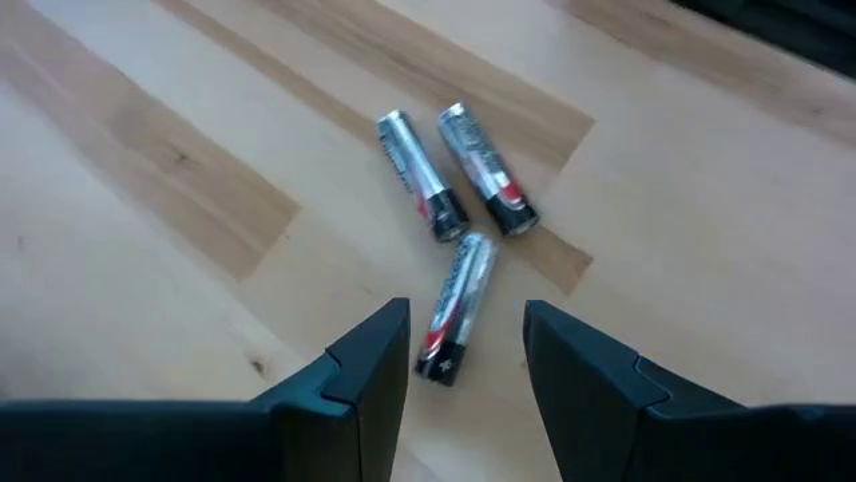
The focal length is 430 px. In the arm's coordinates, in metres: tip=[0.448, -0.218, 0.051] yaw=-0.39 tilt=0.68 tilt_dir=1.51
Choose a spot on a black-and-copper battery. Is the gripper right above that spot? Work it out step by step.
Black-and-copper battery: pixel (456, 308)
Going straight down, the gripper lands at: (492, 334)
Gap right in the image ≈ -0.009 m
Gap up in the image ≈ 0.007 m
Image right, in the arm's axes = (cos(yaw), sin(yaw)) = (cos(-0.39), sin(-0.39)) = (0.925, -0.380)
Image up, in the arm's axes = (-sin(yaw), cos(yaw)) = (0.380, 0.925)
Move = gap right × image right + gap up × image up = -0.009 × (0.925, -0.380) + 0.007 × (0.380, 0.925) = (-0.006, 0.010) m
Target = tip + move = (0.448, -0.218) + (-0.006, 0.010) = (0.442, -0.208) m
Length of the move = √((-0.006)² + 0.010²) = 0.012 m
Lined up (within 0.02 m)? 0.012 < 0.02, so yes
